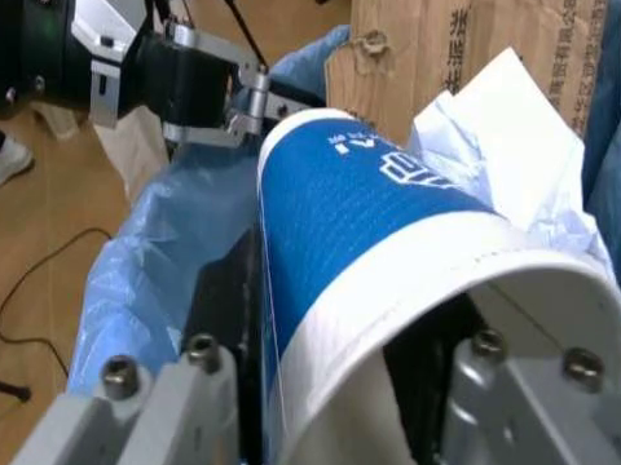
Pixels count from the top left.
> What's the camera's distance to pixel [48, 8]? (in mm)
247 mm
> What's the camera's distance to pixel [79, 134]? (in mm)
1802 mm
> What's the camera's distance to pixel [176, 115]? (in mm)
275 mm
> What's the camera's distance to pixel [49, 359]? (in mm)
1183 mm
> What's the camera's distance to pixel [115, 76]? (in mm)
262 mm
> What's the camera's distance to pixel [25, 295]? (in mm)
1343 mm
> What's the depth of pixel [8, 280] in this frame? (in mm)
1397 mm
